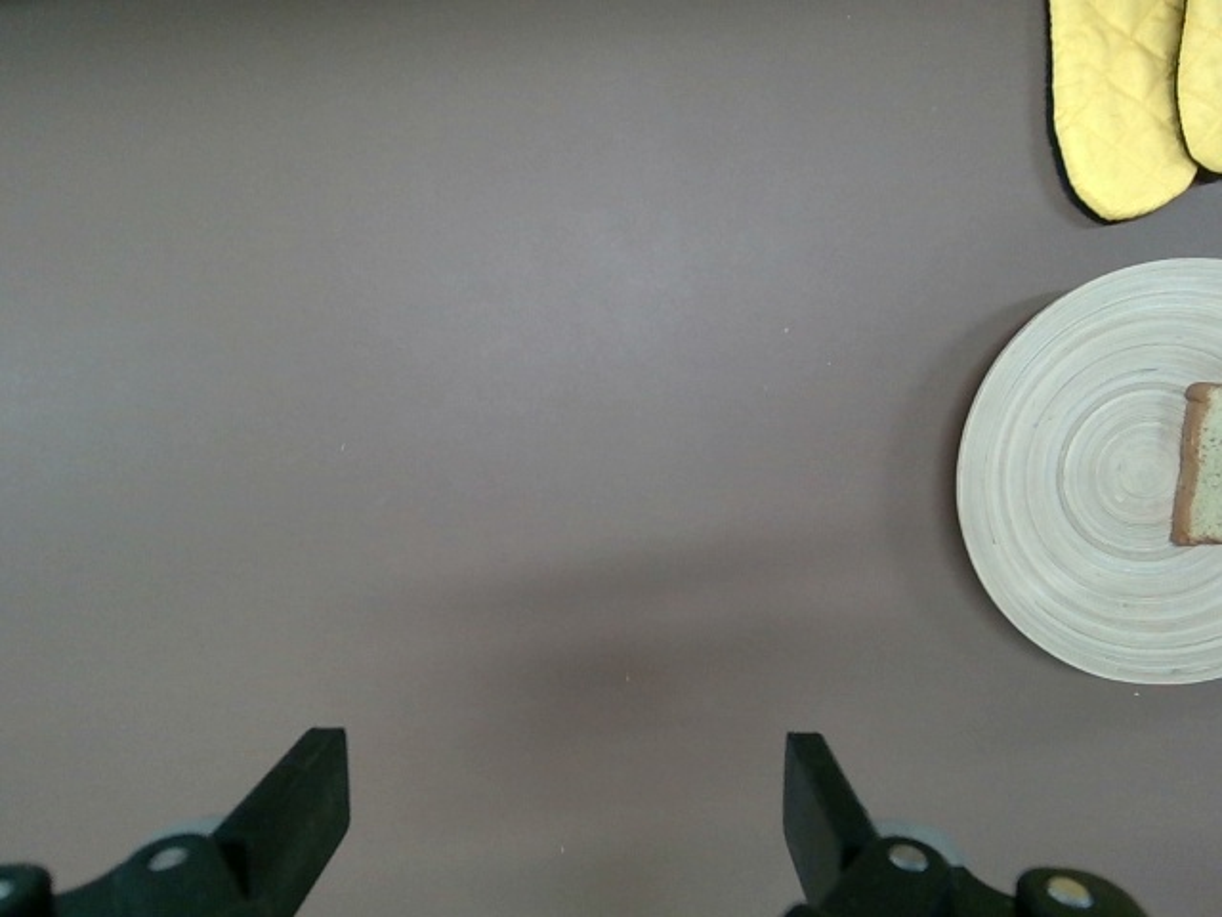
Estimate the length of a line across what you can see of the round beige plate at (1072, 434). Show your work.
Real size ≈ 27.5 cm
Opposite edges: (1089, 283), (1089, 671)
Size in the image = 671 − 283 = 388 px
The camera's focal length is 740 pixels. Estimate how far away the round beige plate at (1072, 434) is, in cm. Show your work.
Depth = focal length × real size / size in the image = 740 × 27.5 / 388 = 52.4 cm
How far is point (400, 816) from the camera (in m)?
0.585
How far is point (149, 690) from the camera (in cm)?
58.4
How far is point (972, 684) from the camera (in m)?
0.559
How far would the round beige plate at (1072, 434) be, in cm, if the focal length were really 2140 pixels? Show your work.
Depth = focal length × real size / size in the image = 2140 × 27.5 / 388 = 151.7 cm
